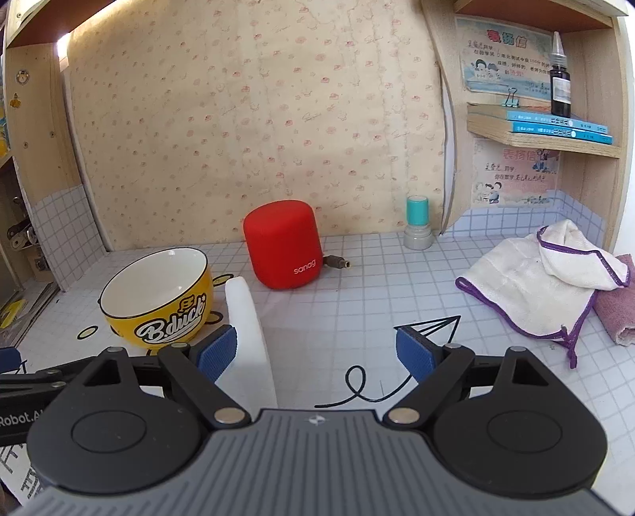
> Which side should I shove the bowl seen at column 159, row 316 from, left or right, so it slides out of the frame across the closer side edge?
Right.
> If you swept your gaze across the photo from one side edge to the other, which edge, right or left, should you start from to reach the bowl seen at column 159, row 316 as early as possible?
Left.
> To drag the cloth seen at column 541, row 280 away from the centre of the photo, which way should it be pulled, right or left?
Right.
